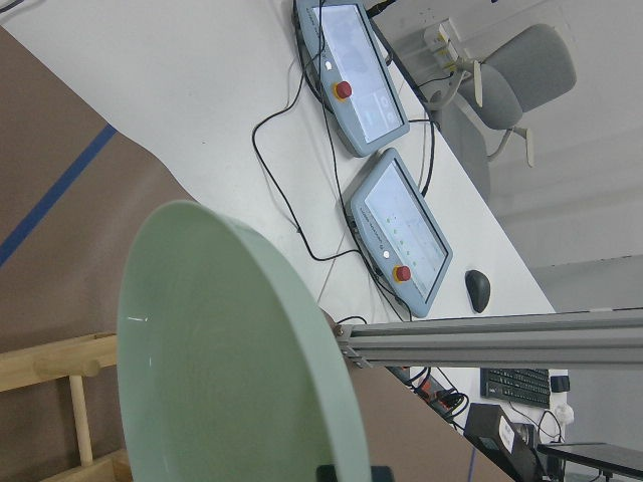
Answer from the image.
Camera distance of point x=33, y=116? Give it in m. approximately 0.395 meters
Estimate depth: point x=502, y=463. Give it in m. approximately 1.034 meters
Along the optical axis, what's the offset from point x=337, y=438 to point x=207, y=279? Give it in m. approximately 0.080 meters
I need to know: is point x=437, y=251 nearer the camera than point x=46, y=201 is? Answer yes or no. no
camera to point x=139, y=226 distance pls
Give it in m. approximately 0.447 meters
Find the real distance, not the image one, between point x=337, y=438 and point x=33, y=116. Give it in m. approximately 0.392 meters
